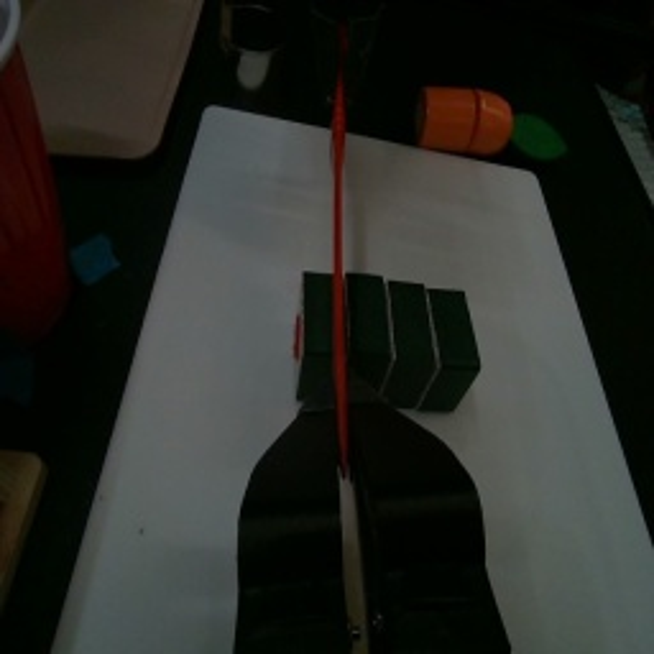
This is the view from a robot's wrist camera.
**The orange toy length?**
7.9 centimeters

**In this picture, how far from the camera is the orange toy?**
31.0 centimeters

